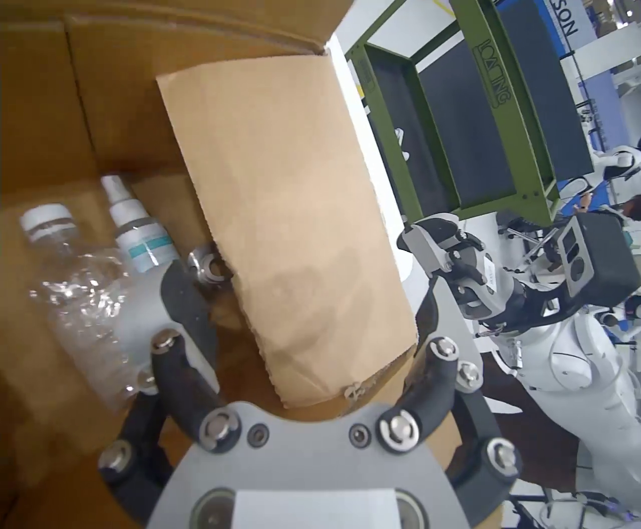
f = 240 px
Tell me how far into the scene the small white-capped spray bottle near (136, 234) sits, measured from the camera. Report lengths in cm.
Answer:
About 18.4 centimetres.
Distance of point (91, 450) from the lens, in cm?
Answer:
About 17.8 centimetres.
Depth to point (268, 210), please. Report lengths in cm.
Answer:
About 14.2 centimetres.
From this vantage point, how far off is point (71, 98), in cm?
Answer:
About 11.6 centimetres.
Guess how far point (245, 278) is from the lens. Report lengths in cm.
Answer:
About 13.8 centimetres.
